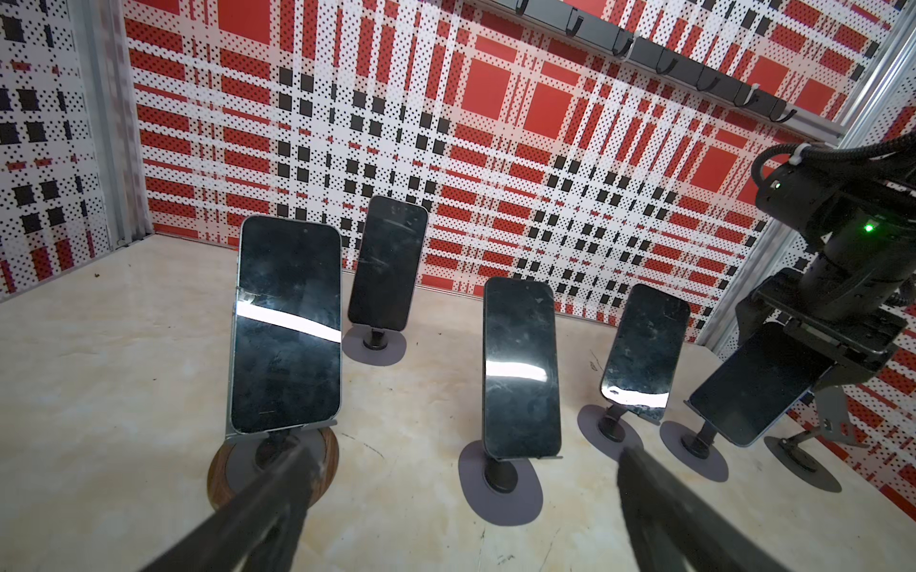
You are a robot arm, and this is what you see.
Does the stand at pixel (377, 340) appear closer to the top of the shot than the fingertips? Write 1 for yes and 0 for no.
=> 1.
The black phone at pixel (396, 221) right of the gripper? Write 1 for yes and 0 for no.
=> 0
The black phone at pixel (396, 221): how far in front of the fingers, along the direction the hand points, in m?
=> 0.309 meters.
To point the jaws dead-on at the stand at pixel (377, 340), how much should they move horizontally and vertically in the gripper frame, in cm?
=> Left: 11.3 centimeters, then down: 17.2 centimeters.
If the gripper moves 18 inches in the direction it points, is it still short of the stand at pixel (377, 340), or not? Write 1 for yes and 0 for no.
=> 0
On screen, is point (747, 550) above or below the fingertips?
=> Below.
